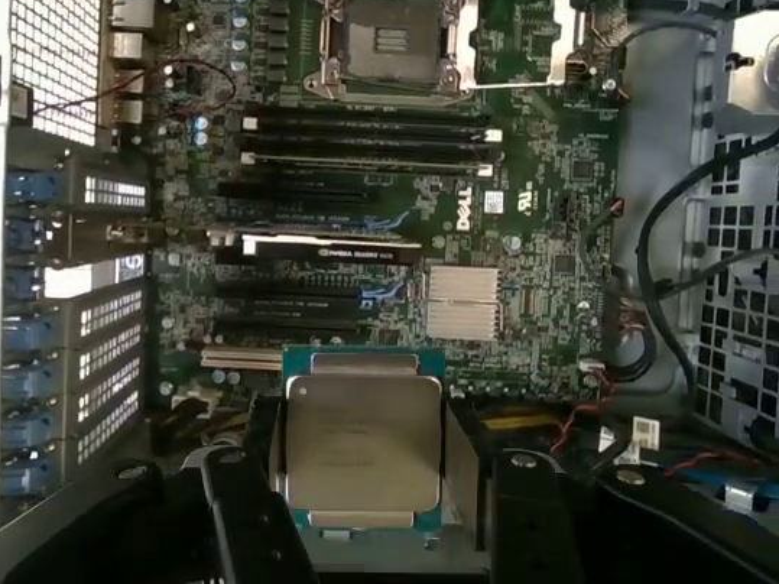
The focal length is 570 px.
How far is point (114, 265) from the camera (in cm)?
30.1
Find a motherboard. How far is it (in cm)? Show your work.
Position in the image: (386, 99)
Opposite edges: (148, 146), (617, 146)
Span in pixels = 617 - 148 = 469 px
Actual span ≈ 29.1 cm
Depth = focal length * actual span / span in pixels = 570 * 29.1 / 469 = 35.4 cm
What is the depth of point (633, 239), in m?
0.369
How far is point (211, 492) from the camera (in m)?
0.099
